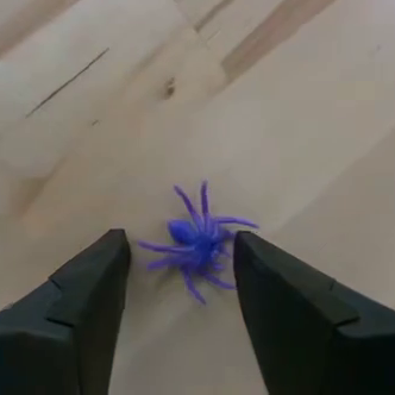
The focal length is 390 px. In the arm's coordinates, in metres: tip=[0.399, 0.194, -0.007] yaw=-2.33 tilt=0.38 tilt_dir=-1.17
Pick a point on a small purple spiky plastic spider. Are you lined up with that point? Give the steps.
Small purple spiky plastic spider: at (194, 240)
Where the gripper would land: (184, 251)
Offset right in the picture ≈ 0.003 m
Offset up in the picture ≈ 0.003 m
Picture right, in the arm's axes = (cos(yaw), sin(yaw)) = (cos(-2.33), sin(-2.33)) = (-0.688, -0.725)
Picture up, in the arm's axes = (-sin(yaw), cos(yaw)) = (0.725, -0.688)
Move = offset right × picture right + offset up × picture up = 0.003 × (-0.688, -0.725) + 0.003 × (0.725, -0.688) = (0.000, -0.004) m
New position = tip + move = (0.399, 0.194) + (0.000, -0.004) = (0.399, 0.190) m
Length of the move = √(0.000² + (-0.004)²) = 0.004 m
Lined up (within 0.02 m)? 0.004 < 0.02, so yes
